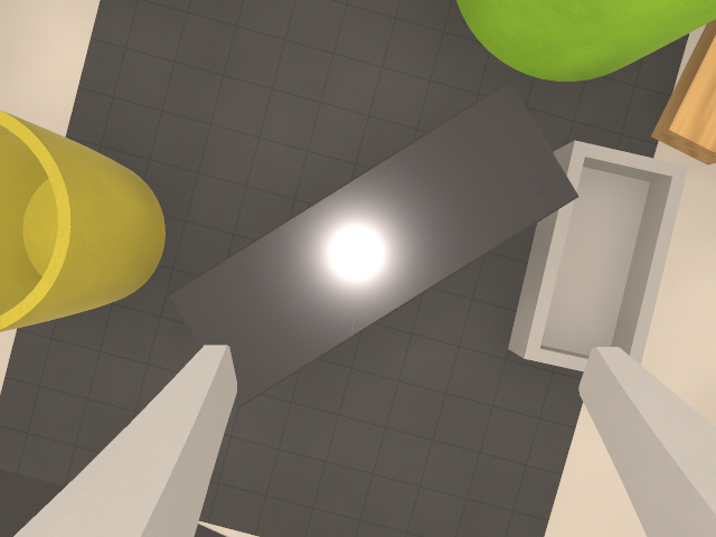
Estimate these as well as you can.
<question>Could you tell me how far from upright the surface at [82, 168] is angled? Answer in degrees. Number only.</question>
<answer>0</answer>
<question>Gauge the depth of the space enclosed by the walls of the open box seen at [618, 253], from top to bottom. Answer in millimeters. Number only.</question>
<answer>14</answer>
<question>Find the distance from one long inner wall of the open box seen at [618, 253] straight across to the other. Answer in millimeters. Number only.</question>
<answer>38</answer>
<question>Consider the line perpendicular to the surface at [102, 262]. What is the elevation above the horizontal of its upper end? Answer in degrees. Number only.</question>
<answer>1</answer>
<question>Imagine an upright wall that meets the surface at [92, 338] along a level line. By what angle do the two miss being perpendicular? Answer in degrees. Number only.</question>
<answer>0</answer>
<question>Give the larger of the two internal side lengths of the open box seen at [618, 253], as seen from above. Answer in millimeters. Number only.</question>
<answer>82</answer>
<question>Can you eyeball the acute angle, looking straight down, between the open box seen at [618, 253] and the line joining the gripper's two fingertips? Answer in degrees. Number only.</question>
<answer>78</answer>
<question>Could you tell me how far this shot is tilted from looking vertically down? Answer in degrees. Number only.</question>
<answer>2</answer>
